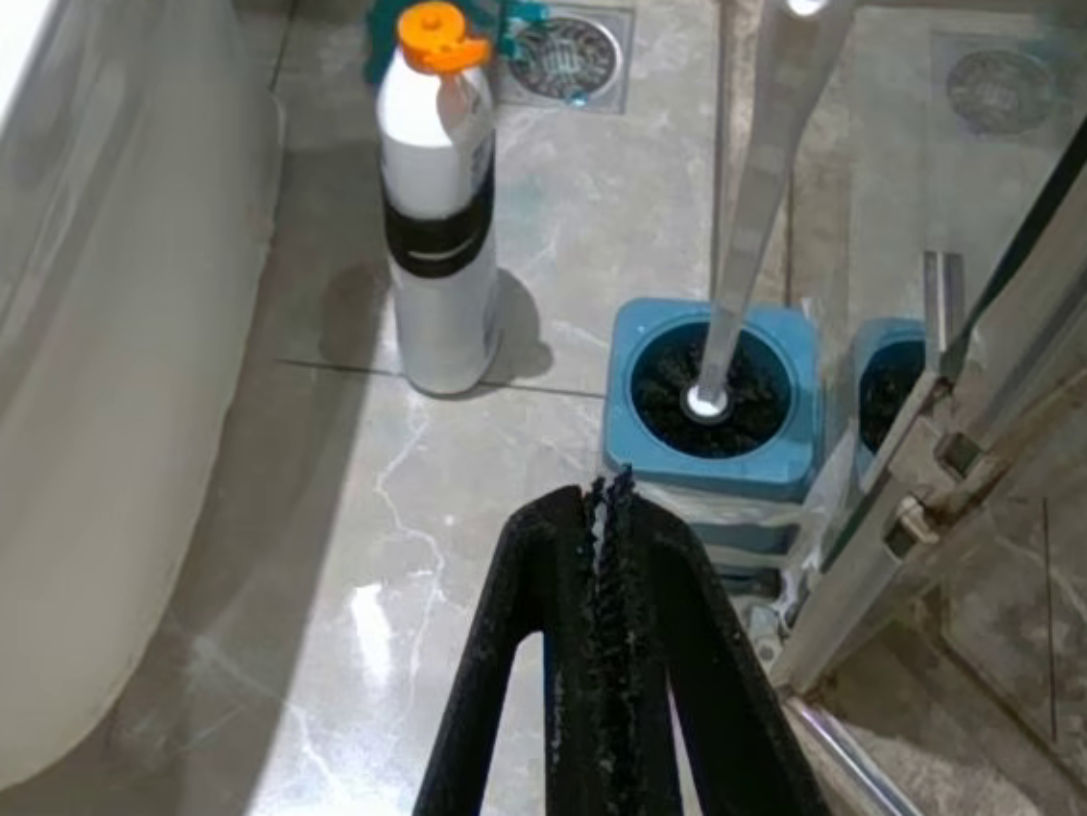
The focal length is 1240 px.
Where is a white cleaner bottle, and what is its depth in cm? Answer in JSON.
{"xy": [434, 93], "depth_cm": 59.8}
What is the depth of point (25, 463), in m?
0.509
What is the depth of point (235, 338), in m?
0.797
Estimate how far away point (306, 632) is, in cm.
74.0
